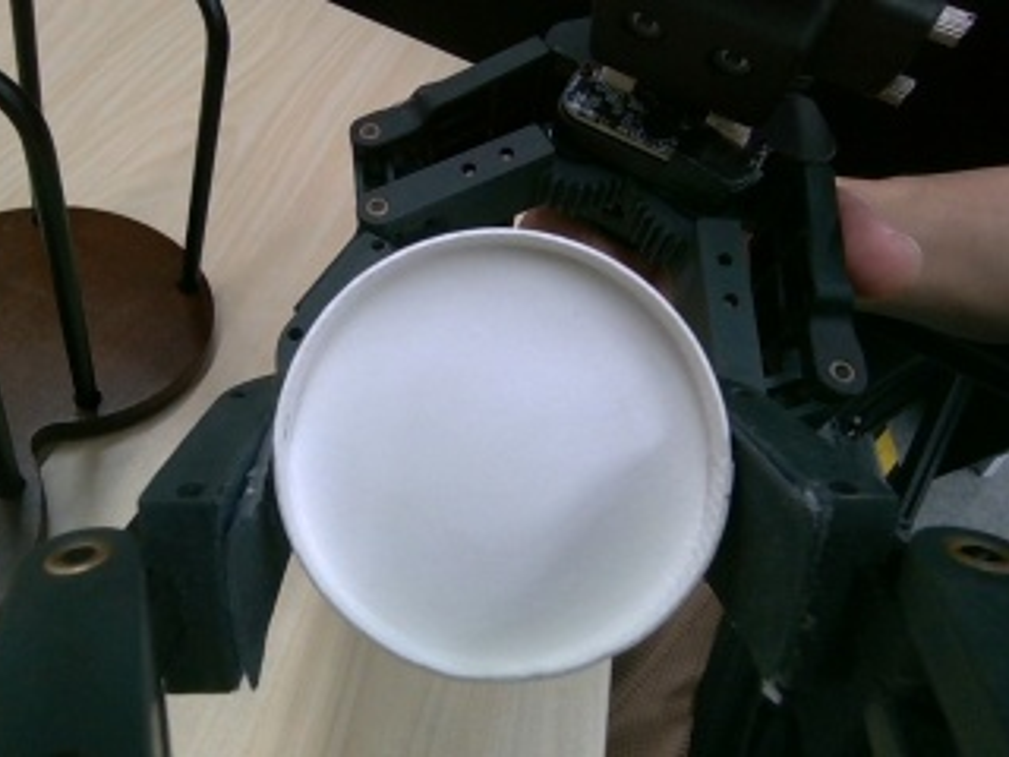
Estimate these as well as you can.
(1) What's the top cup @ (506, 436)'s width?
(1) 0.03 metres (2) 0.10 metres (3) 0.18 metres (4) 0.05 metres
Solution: (4) 0.05 metres
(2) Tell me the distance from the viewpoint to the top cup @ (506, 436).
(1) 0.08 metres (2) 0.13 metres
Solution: (1) 0.08 metres
